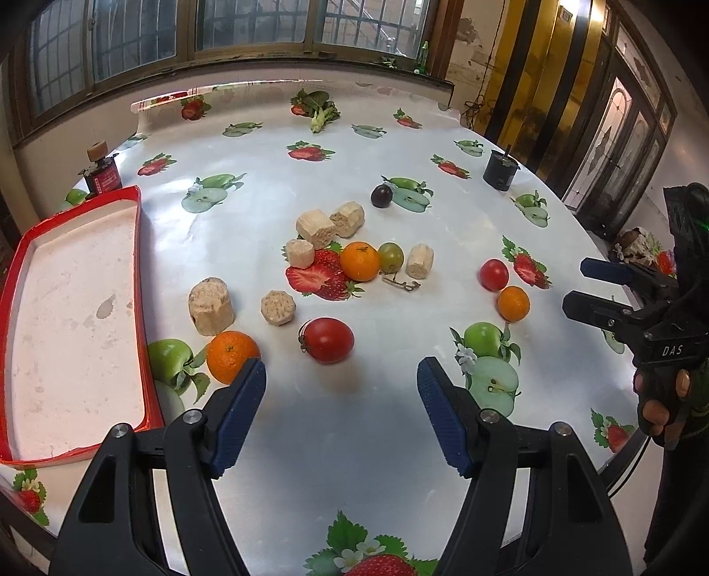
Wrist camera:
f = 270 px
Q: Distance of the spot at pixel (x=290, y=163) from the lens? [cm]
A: Its depth is about 36.5 cm.
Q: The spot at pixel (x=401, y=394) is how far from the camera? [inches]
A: The camera is 7.1 in from the spot at pixel (x=401, y=394).
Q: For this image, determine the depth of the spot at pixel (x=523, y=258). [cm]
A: 30.6 cm or so.
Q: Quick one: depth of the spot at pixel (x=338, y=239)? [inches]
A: Its depth is about 10.7 in.
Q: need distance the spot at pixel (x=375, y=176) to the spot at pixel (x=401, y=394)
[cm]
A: ~30.6 cm
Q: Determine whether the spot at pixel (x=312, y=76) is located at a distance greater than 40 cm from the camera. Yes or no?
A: Yes.
